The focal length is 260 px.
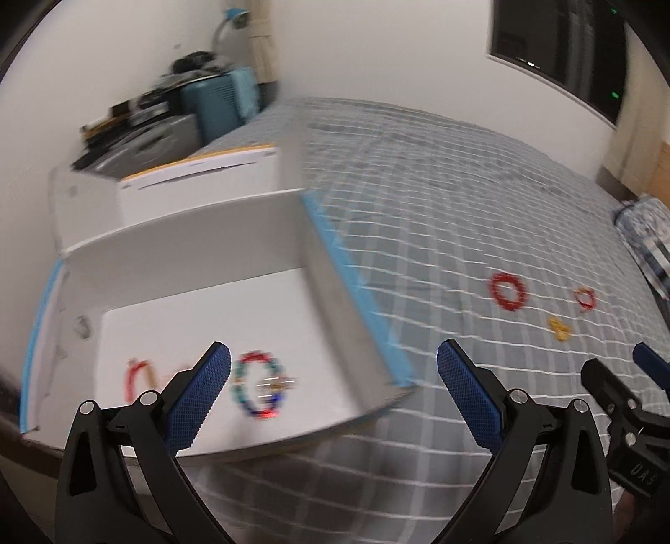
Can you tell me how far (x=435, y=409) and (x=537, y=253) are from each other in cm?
41.8

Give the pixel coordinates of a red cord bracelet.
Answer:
[130, 383]

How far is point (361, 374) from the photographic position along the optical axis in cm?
22.2

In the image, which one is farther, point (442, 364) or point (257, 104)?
point (257, 104)

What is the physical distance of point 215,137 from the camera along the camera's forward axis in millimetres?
816

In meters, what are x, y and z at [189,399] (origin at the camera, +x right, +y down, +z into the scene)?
(-0.049, 0.043, 0.071)

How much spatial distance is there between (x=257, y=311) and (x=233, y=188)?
0.28 m

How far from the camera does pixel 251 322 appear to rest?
290 mm

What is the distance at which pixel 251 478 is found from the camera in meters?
0.17

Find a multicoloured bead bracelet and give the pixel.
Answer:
(260,387)

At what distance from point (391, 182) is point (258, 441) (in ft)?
1.87

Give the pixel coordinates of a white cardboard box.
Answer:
(318, 268)

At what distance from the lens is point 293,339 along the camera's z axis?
278 mm

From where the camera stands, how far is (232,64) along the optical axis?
0.76 m

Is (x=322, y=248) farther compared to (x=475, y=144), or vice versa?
(x=475, y=144)

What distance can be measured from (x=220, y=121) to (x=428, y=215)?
856mm

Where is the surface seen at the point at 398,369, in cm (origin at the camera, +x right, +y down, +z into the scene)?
(3.9, 5.7, 14.5)

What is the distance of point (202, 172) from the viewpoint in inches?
16.55

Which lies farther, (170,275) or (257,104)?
(257,104)

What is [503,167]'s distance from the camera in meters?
0.71
